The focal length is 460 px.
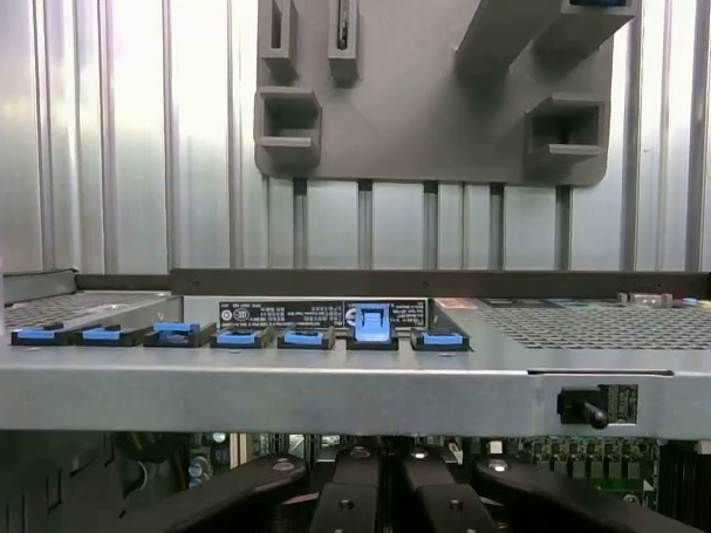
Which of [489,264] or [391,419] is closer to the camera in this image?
[391,419]

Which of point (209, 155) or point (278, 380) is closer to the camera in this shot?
point (278, 380)

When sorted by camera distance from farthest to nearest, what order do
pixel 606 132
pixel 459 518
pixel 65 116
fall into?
pixel 65 116 → pixel 606 132 → pixel 459 518

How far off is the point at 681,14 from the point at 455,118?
149mm

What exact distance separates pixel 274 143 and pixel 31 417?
6.47 inches

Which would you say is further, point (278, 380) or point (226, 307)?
point (226, 307)

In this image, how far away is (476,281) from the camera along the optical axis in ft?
0.864

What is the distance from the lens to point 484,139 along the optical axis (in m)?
0.274

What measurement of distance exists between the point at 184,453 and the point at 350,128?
0.216 meters

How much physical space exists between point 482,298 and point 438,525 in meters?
0.198

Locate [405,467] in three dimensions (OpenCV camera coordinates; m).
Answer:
(0.011, 0.045, 0.103)

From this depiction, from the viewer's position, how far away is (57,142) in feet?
0.929

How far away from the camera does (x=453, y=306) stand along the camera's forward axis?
0.234m

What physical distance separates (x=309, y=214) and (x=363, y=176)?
4.0cm

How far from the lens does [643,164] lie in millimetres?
276

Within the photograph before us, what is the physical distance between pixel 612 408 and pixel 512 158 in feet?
0.631

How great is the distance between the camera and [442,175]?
10.90 inches

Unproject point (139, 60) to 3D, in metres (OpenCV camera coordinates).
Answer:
(-0.132, -0.126, 0.281)

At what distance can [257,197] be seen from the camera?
285 mm

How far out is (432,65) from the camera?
0.896ft

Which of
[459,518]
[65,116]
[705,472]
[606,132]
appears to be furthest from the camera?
[65,116]

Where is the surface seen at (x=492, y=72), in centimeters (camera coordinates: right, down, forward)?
(8.1, -11.5, 27.2)

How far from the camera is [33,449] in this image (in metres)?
0.158
